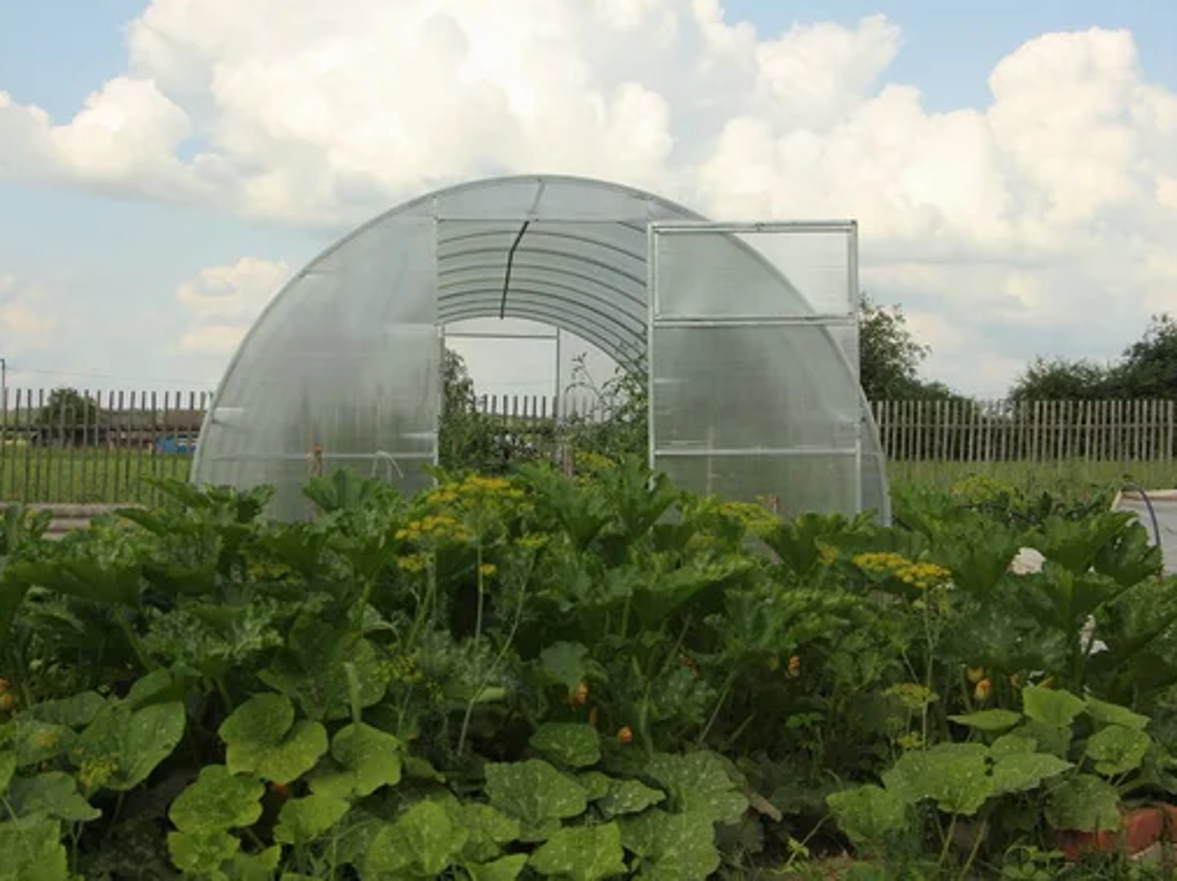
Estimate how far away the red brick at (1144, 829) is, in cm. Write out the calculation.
Endpoints: (1141, 806), (1141, 851)
True span: about 11.3 cm
Span in the image = 851 - 806 = 45 px
Focal length: about 1370 px
Distance = focal length * true span / span in the image = 1370 * 11.3 / 45 = 344.0 cm
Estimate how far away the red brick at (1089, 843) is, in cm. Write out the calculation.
Endpoints: (1058, 845), (1121, 843)
True span: about 15.3 cm
Span in the image = sqrt((1121 - 1058)^2 + (845 - 843)^2) = 63 px
Distance = focal length * true span / span in the image = 1370 * 15.3 / 63 = 332.7 cm
